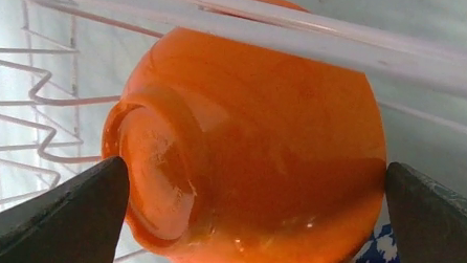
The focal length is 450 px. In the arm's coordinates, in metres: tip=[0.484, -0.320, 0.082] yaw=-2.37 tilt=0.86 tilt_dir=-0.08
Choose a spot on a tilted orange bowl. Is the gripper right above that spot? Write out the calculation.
Tilted orange bowl: at (263, 127)
Going straight down, the gripper lands at: (254, 171)
Offset right in the image ≈ 0.012 m
Offset up in the image ≈ 0.019 m
Image right, in the arm's axes = (cos(yaw), sin(yaw)) = (cos(-2.37), sin(-2.37)) = (-0.717, -0.697)
Image up, in the arm's axes = (-sin(yaw), cos(yaw)) = (0.697, -0.717)
Move = offset right × image right + offset up × image up = 0.012 × (-0.717, -0.697) + 0.019 × (0.697, -0.717) = (0.005, -0.022) m
Goal = tip + move = (0.484, -0.320) + (0.005, -0.022) = (0.489, -0.342) m
Length of the move = √(0.005² + (-0.022)²) = 0.023 m
Lined up (within 0.02 m)? 0.023 ≥ 0.02, so no
